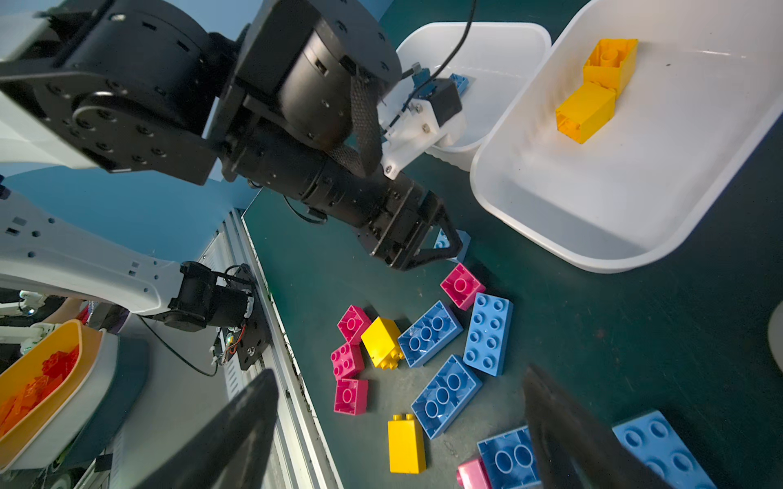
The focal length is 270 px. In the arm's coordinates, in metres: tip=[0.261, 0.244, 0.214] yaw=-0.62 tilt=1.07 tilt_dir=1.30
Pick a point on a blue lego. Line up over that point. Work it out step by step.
Blue lego: at (452, 388)
Where the gripper would land: (511, 383)
Error right in the image ≈ -0.048 m
Error up in the image ≈ -0.003 m
Image right, in the arm's axes = (cos(yaw), sin(yaw)) = (cos(-0.62), sin(-0.62)) = (0.814, -0.581)
Image up, in the arm's axes = (-sin(yaw), cos(yaw)) = (0.581, 0.814)
Move = error right * image right + error up * image up = -0.048 * (0.814, -0.581) + (-0.003) * (0.581, 0.814) = (-0.041, 0.025) m
Goal = tip + move = (0.261, 0.244) + (-0.041, 0.025) = (0.220, 0.269) m
Length of the move = sqrt((-0.041)^2 + 0.025^2) = 0.048 m
Lined up before the move (within 0.02 m)? 0.048 >= 0.02, so no
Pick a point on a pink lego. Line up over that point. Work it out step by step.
Pink lego: at (355, 323)
Where the gripper would land: (511, 383)
Error right in the image ≈ -0.169 m
Error up in the image ≈ 0.063 m
Image right, in the arm's axes = (cos(yaw), sin(yaw)) = (cos(-0.62), sin(-0.62)) = (0.814, -0.581)
Image up, in the arm's axes = (-sin(yaw), cos(yaw)) = (0.581, 0.814)
Move = error right * image right + error up * image up = -0.169 * (0.814, -0.581) + 0.063 * (0.581, 0.814) = (-0.101, 0.149) m
Goal = tip + move = (0.261, 0.244) + (-0.101, 0.149) = (0.160, 0.393) m
Length of the move = sqrt((-0.101)^2 + 0.149^2) = 0.180 m
Lined up before the move (within 0.02 m)? 0.180 >= 0.02, so no
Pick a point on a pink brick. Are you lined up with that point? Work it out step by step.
Pink brick: at (461, 284)
Where the gripper would land: (511, 383)
Error right in the image ≈ -0.030 m
Error up in the image ≈ 0.087 m
Image right, in the arm's axes = (cos(yaw), sin(yaw)) = (cos(-0.62), sin(-0.62)) = (0.814, -0.581)
Image up, in the arm's axes = (-sin(yaw), cos(yaw)) = (0.581, 0.814)
Move = error right * image right + error up * image up = -0.030 * (0.814, -0.581) + 0.087 * (0.581, 0.814) = (0.026, 0.088) m
Goal = tip + move = (0.261, 0.244) + (0.026, 0.088) = (0.287, 0.332) m
Length of the move = sqrt(0.026^2 + 0.088^2) = 0.092 m
Lined up (within 0.02 m)? 0.092 >= 0.02, so no
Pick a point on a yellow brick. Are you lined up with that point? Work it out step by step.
Yellow brick: at (406, 433)
Where the gripper would land: (511, 383)
Error right in the image ≈ -0.103 m
Error up in the image ≈ -0.040 m
Image right, in the arm's axes = (cos(yaw), sin(yaw)) = (cos(-0.62), sin(-0.62)) = (0.814, -0.581)
Image up, in the arm's axes = (-sin(yaw), cos(yaw)) = (0.581, 0.814)
Move = error right * image right + error up * image up = -0.103 * (0.814, -0.581) + (-0.040) * (0.581, 0.814) = (-0.107, 0.027) m
Goal = tip + move = (0.261, 0.244) + (-0.107, 0.027) = (0.154, 0.271) m
Length of the move = sqrt((-0.107)^2 + 0.027^2) = 0.110 m
Lined up (within 0.02 m)? 0.110 >= 0.02, so no
